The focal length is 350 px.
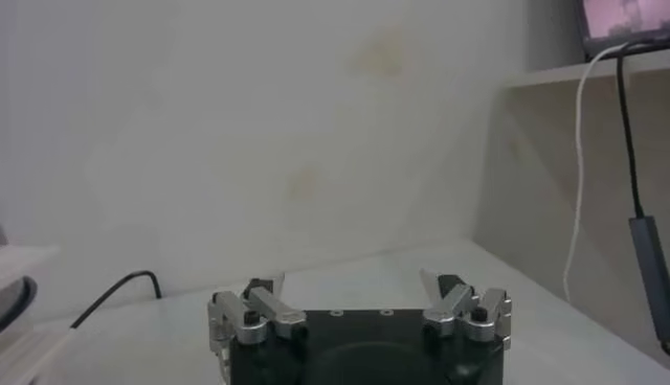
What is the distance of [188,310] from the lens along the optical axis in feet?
1.635

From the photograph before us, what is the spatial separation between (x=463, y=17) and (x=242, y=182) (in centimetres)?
42.2

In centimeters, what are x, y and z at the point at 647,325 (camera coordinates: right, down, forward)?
(60.4, 24.7, 66.6)

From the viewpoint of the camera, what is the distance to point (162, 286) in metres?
0.546

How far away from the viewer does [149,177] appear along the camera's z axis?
0.502 m

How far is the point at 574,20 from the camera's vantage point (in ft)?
1.803

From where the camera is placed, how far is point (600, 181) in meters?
0.616

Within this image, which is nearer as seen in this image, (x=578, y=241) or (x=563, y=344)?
(x=563, y=344)

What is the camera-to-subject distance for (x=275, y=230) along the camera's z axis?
1.825 ft

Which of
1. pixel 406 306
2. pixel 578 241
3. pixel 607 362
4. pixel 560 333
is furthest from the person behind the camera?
pixel 578 241

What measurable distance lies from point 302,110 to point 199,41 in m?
0.167

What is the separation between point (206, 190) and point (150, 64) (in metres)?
0.189

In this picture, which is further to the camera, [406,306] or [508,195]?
[508,195]

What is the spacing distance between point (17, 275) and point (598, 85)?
0.760 m

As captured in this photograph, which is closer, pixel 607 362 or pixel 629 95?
pixel 607 362

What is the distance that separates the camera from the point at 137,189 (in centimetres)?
50.3

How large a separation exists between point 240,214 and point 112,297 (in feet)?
0.786

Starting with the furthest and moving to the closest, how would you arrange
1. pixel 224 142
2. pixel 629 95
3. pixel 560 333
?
pixel 629 95 > pixel 224 142 > pixel 560 333

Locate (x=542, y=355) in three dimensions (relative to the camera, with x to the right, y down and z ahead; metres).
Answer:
(0.194, 0.148, 0.323)

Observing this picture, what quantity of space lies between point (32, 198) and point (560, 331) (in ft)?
2.248

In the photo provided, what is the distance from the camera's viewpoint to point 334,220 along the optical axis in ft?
1.868

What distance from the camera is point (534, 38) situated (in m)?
0.548

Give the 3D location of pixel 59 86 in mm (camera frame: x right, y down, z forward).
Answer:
(-371, -150, 454)
